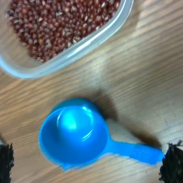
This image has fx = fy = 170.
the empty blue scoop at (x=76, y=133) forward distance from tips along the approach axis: 13.6cm.
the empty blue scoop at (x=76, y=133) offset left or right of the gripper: Left 2.2cm.
